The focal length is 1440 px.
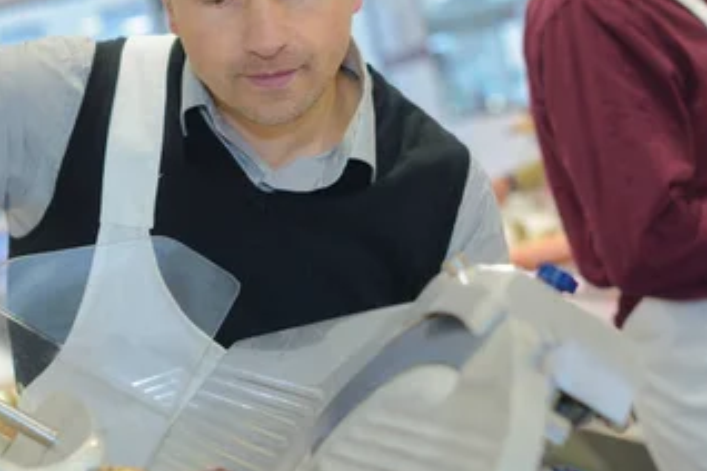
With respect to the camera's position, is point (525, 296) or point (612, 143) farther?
point (612, 143)

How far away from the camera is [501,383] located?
74 centimetres

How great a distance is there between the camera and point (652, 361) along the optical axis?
1.94 meters

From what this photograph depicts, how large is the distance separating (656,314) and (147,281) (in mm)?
1102

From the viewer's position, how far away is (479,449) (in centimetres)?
72

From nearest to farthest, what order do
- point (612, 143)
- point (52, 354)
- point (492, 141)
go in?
point (52, 354)
point (612, 143)
point (492, 141)

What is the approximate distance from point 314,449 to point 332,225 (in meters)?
0.48

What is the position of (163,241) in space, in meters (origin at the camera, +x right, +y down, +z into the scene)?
(-0.13, 0.00, 0.99)

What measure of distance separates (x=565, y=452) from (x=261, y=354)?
66.6 inches

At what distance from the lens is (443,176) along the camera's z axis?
4.65 feet

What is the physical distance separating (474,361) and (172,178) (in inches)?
24.6

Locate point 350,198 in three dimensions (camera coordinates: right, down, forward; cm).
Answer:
(0, -4, 138)

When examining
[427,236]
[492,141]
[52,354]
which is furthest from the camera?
[492,141]

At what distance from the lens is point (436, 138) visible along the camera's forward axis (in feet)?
4.71

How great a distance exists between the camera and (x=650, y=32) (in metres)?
1.84

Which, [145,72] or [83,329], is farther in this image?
[145,72]

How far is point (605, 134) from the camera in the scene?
1808 mm

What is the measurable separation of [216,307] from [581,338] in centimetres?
33

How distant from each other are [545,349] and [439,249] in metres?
0.68

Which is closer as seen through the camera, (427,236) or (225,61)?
(225,61)

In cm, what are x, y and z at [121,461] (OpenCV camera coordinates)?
(-15, 14, 92)

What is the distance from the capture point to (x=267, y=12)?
1.16 metres

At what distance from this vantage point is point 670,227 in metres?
1.78
